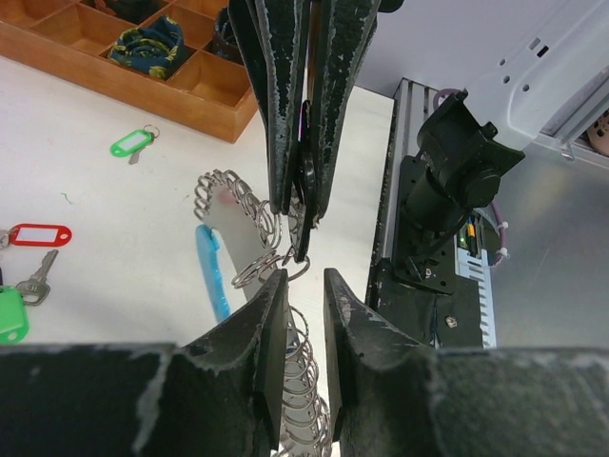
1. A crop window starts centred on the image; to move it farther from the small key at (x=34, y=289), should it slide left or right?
right
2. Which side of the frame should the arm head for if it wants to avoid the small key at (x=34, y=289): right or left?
right
